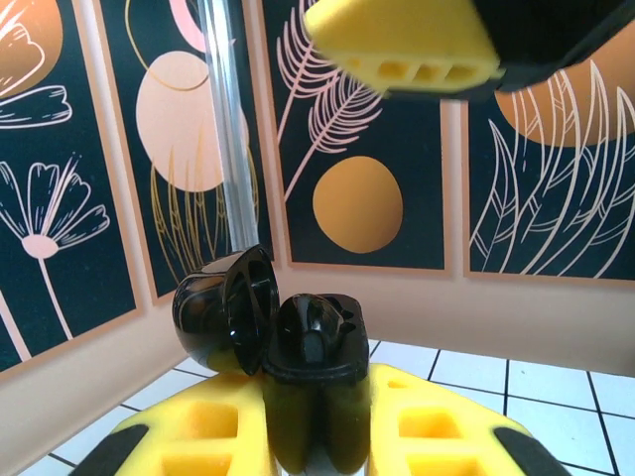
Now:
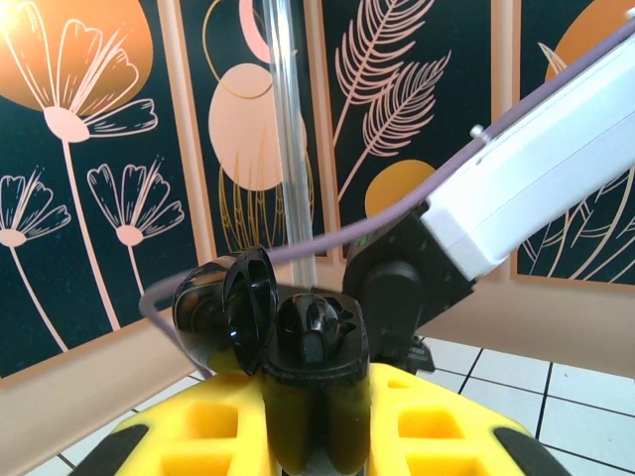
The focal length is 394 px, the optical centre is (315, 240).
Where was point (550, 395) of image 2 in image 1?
[510, 394]
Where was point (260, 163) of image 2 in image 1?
[198, 161]
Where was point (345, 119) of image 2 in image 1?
[290, 114]
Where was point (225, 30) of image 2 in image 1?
[152, 12]
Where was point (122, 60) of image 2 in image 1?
[21, 38]
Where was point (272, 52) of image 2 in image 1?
[207, 40]
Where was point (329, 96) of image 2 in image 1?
[272, 89]
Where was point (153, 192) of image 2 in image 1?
[69, 195]
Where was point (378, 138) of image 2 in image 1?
[325, 133]
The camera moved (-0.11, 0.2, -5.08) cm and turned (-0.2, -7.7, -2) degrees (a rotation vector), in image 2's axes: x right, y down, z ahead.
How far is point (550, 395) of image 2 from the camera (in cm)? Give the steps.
Match in image 1: (510, 394)
Lens distortion: small
Corrected for the turn = (510, 394) rotated by (0.2, 7.7, 2) degrees = (575, 413)
Shift in x = 575 - 550 = 25 px
Pixels from centre = 575 - 315 = 260 px
Depth = (focal length · move right - pixels from centre · move ahead) / shift = (394 · (-0.11) - 260 · (-5.08)) / 25 = (-43.34 - (-1320.8)) / 25 = 1277.46 / 25 = 51.1 cm
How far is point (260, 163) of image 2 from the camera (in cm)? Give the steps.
Match in image 1: (198, 161)
Lens distortion: small
Corrected for the turn = (198, 161) rotated by (0.2, 7.7, 2) degrees = (256, 159)
Shift in x = 256 - 260 = -4 px, too small to triangulate
Depth ≈ 81.9 cm
